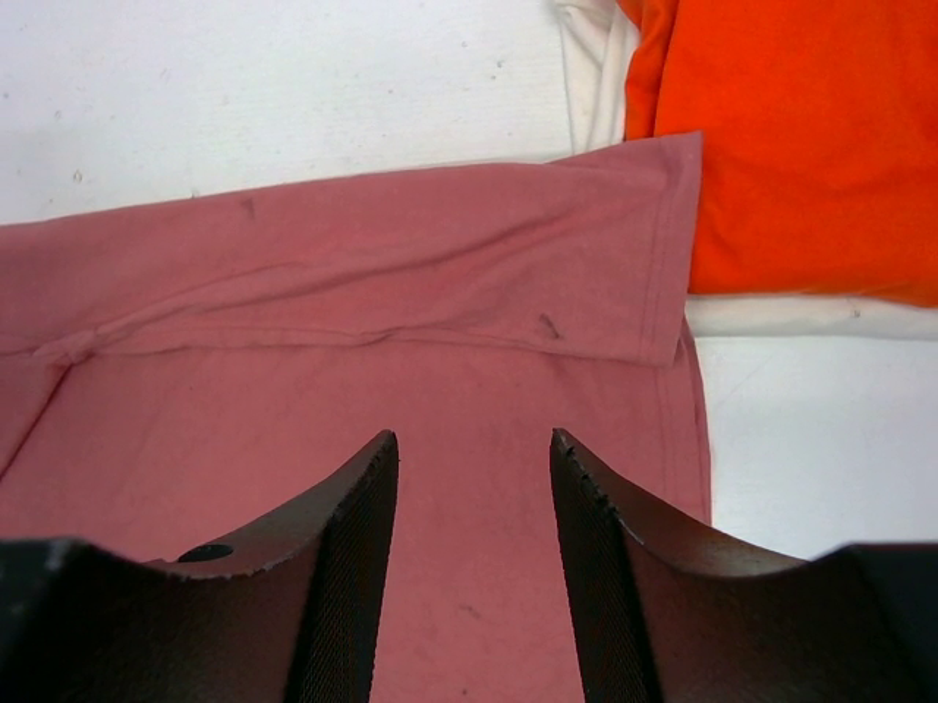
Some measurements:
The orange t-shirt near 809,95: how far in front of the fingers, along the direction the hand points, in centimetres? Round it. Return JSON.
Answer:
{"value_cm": 20}
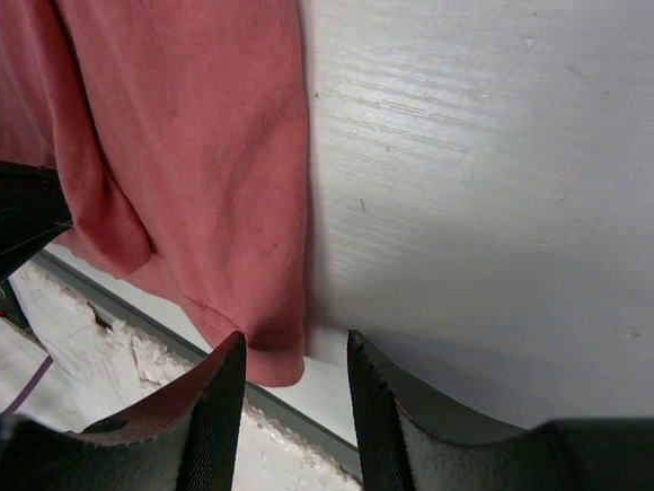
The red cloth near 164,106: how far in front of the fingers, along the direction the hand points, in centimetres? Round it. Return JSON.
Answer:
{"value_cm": 5}
